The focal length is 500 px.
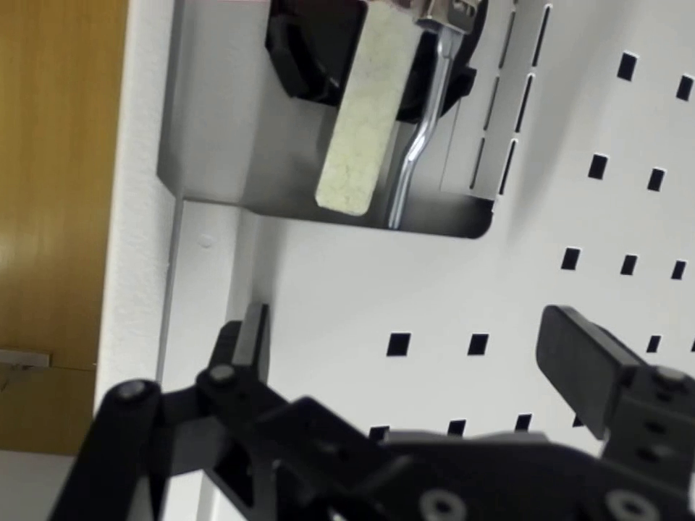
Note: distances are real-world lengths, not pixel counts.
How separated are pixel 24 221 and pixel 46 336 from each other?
577 millimetres

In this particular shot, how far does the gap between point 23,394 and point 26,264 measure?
0.672 meters

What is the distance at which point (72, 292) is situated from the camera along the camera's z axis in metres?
2.308

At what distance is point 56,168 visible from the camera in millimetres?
2212

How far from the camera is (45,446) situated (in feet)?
7.957

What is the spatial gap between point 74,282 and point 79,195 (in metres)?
0.427

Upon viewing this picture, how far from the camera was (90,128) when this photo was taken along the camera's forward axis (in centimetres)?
220.4

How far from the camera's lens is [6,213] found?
7.264 feet

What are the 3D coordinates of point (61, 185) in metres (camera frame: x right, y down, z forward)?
(-1.347, -0.354, 2.225)

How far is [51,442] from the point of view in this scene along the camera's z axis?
2425 mm

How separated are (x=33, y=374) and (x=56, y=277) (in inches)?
20.42

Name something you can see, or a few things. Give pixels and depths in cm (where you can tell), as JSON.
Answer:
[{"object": "black housing", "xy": [310, 50]}, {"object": "cutout", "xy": [281, 167]}, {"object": "pale flat strip", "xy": [364, 122]}, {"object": "tall wooden panel", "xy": [45, 180], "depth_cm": 221.4}, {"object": "bent metal rod", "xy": [415, 148]}]

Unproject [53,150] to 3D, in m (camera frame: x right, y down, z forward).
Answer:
(-1.374, -0.513, 2.199)

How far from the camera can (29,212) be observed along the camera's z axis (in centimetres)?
222.5

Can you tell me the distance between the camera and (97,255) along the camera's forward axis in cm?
229.6
